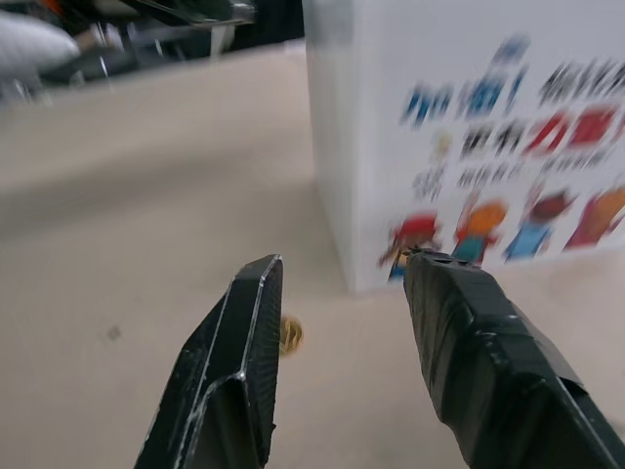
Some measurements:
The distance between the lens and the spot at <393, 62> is 0.121 m.
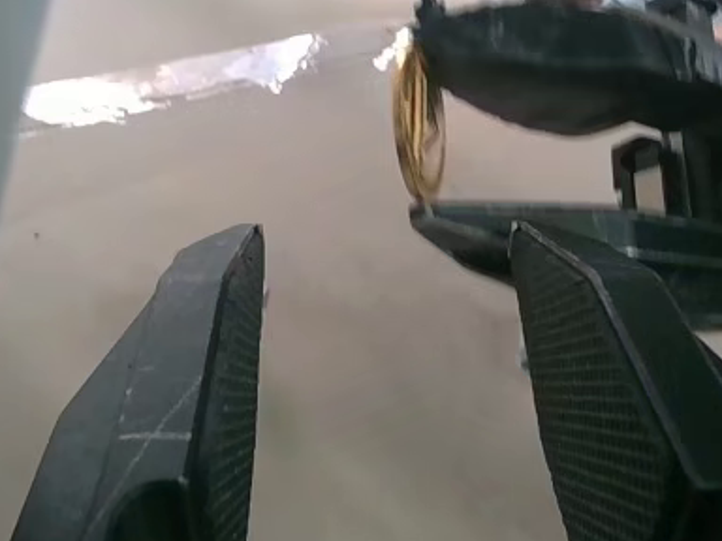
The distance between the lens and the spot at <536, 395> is 0.102 m.
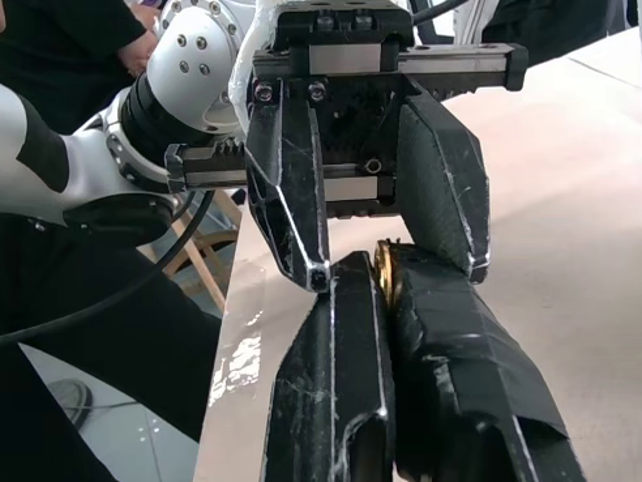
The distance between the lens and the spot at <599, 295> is 0.252 m.
